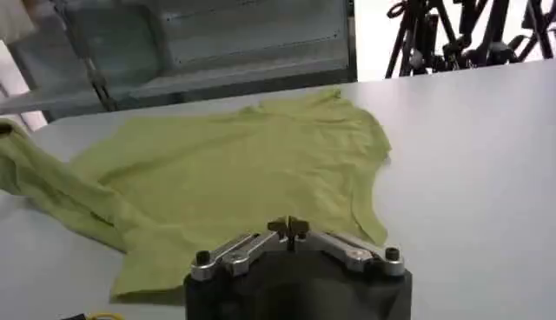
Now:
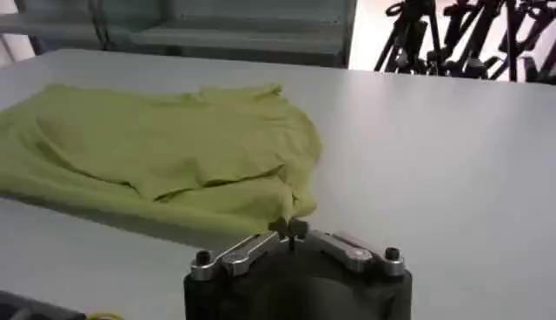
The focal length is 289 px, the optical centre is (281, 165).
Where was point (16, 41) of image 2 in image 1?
[32, 118]
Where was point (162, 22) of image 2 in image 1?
[160, 72]
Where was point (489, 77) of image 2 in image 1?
[518, 59]
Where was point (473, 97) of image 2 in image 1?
[536, 83]
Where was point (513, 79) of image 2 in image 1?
[548, 55]
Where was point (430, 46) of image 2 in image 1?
[445, 39]
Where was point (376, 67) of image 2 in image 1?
[387, 75]
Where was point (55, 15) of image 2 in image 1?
[62, 87]
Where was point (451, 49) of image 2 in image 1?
[468, 37]
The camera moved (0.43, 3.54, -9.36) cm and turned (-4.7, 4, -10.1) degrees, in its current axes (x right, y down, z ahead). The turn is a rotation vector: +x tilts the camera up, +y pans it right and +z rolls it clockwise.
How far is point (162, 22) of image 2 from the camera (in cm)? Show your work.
Match in image 1: (160, 72)
Lens distortion: small
Without the rotation = (160, 72) rotated by (4.7, -4, 10.1) degrees = (153, 19)
Disparity in x = 153 - 162 = -9 px, too small to triangulate
Estimated depth ≈ 142.4 cm
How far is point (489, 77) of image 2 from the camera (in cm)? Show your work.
Match in image 1: (518, 59)
Lens distortion: small
Without the rotation = (518, 59) rotated by (4.7, -4, 10.1) degrees = (508, 79)
Disparity in x = 508 - 489 = 19 px
Pixels from centre = 508 - 281 = 227 px
Depth = (focal length × move right - pixels from centre × move ahead) / disparity = (289 × 0.43 - 227 × (-9.36)) / 19 = (124.27 - (-2124.72)) / 19 = 2248.99 / 19 = 118.4 cm
